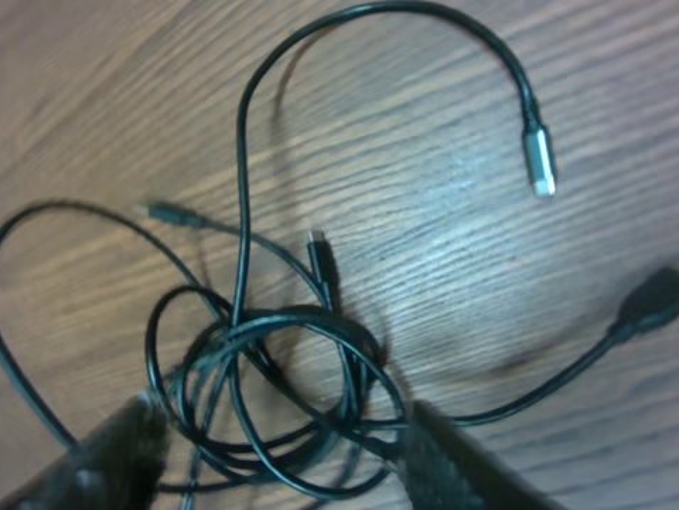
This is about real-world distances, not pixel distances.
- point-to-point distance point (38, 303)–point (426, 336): 275 millimetres
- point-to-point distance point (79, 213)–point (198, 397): 159 millimetres
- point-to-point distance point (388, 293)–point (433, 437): 161 millimetres
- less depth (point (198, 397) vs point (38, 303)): point (198, 397)
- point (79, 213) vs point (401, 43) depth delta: 66 millimetres
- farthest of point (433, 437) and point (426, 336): point (426, 336)
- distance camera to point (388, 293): 236 millimetres
